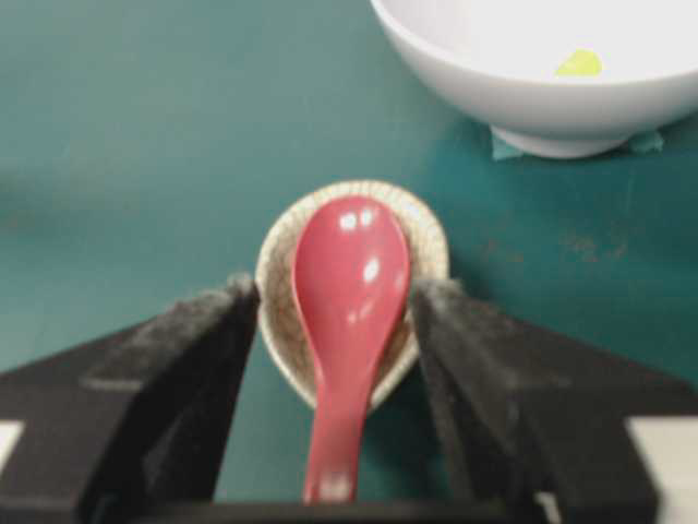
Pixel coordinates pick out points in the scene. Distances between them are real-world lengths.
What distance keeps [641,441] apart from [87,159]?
0.913 feet

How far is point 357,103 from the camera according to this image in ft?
1.00

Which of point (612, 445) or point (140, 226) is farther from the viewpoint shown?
point (140, 226)

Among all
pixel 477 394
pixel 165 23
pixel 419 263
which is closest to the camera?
pixel 477 394

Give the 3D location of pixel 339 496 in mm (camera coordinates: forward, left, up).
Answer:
(169, 2, -54)

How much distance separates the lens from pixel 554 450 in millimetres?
86

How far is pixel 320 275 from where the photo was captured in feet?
0.73

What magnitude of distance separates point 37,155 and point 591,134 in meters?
0.23

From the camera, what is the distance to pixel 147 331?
11.7cm

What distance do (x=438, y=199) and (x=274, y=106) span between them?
9.4 cm

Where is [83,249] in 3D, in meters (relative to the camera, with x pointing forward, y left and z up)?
(0.275, 0.102, 0.008)

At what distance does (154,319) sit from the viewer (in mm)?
125

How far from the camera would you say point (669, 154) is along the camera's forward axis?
10.34 inches

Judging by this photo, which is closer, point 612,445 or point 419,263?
point 612,445

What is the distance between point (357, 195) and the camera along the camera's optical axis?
0.771 feet

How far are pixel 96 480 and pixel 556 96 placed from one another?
0.559 feet

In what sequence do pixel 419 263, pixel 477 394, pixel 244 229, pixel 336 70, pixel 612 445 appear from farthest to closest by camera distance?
pixel 336 70 → pixel 244 229 → pixel 419 263 → pixel 477 394 → pixel 612 445

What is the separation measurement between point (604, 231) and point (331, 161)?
10.8cm

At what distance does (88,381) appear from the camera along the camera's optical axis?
9.2 centimetres

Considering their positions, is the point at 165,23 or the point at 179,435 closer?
the point at 179,435

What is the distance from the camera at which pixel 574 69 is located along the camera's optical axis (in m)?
0.27

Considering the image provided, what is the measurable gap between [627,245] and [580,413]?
0.17m

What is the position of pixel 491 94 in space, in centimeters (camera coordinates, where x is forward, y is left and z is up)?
(21.5, -4.4, 5.3)
